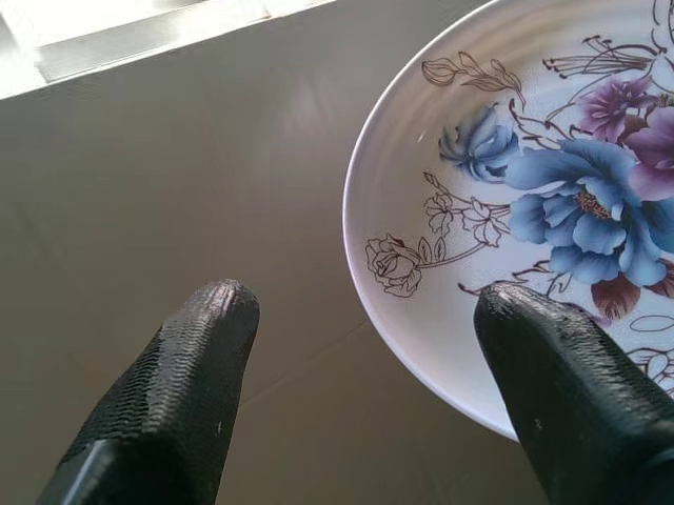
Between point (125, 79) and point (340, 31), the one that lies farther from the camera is point (340, 31).
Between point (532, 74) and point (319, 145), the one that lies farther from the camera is point (319, 145).
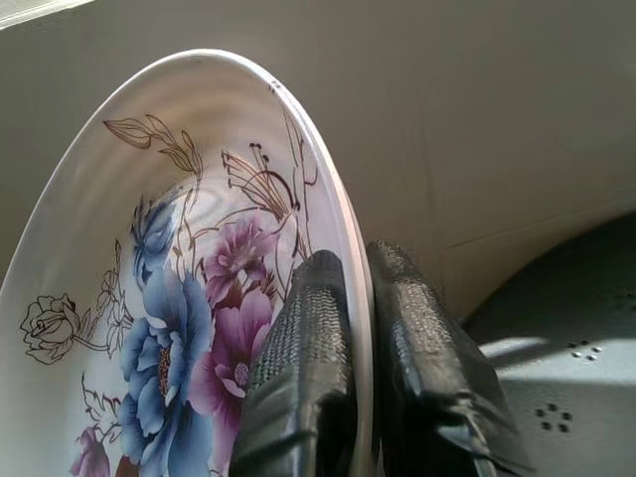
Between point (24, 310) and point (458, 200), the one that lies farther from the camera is point (458, 200).
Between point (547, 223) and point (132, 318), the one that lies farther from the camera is point (547, 223).
